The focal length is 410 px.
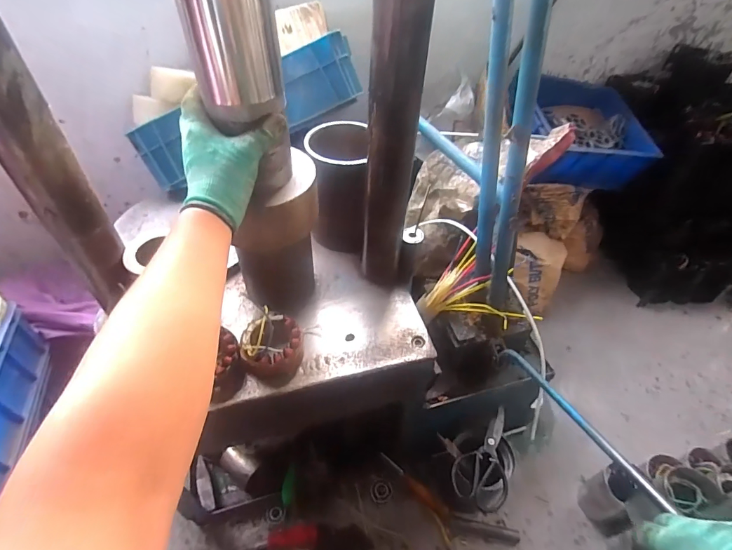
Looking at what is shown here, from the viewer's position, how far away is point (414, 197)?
869 millimetres

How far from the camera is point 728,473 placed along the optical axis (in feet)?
2.315

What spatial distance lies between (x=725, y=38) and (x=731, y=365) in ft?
3.322

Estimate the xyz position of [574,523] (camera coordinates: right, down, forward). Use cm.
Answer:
(43.1, 51.4, 84.1)

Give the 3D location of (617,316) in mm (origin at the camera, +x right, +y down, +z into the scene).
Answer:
(733, 120, 1187)

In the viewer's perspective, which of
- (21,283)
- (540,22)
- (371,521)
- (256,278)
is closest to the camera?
(540,22)

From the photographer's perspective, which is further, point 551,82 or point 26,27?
point 551,82

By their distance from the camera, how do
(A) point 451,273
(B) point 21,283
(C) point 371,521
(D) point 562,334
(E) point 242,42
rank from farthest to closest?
(D) point 562,334 > (B) point 21,283 > (C) point 371,521 > (A) point 451,273 > (E) point 242,42

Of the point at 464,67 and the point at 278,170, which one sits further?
the point at 464,67

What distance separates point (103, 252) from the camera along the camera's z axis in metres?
0.508

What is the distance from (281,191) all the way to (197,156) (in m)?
0.106

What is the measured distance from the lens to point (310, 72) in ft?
2.402

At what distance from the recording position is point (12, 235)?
1062mm

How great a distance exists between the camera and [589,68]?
49.06 inches

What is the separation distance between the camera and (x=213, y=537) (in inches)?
31.91

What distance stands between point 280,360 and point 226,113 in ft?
1.032

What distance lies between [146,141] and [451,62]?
2.517 feet

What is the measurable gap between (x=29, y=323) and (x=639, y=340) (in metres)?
1.499

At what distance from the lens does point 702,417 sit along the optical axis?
3.223 feet

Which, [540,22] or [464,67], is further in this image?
[464,67]

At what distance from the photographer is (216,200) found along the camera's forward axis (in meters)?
0.410

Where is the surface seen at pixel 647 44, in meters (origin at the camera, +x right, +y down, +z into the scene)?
(0.866, -0.708, 1.251)

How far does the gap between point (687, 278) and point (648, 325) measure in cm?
20.0
